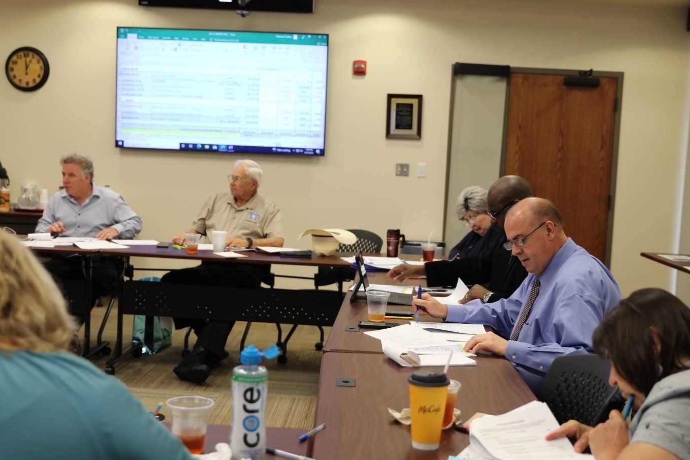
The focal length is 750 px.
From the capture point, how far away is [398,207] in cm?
656

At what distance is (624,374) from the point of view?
1465mm

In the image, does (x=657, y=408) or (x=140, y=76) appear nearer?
(x=657, y=408)

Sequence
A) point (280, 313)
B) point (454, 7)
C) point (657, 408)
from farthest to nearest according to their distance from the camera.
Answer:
point (454, 7) → point (280, 313) → point (657, 408)

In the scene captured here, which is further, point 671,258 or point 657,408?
point 671,258

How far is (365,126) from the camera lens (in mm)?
6497

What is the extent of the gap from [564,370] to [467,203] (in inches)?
93.2

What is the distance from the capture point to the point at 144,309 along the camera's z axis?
474 cm

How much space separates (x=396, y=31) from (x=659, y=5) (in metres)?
2.24

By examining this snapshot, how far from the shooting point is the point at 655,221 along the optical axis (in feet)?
21.4

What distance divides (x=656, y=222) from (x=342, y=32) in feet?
10.5

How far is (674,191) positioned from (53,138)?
17.9ft

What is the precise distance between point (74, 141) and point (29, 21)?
109 centimetres

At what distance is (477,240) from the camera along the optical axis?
4410 millimetres

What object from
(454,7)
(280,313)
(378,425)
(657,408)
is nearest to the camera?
(657,408)

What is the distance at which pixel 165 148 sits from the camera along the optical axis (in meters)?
6.50

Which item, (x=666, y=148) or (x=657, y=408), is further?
(x=666, y=148)

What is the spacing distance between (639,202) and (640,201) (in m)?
0.02

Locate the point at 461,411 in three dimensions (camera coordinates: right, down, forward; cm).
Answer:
(28, 44, 180)

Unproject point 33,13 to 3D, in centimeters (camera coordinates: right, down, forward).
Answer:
(-269, -187, 649)

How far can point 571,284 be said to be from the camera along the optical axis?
2.43 meters

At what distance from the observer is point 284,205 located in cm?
660

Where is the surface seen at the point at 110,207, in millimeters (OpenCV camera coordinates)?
(-1634, -158, 5241)
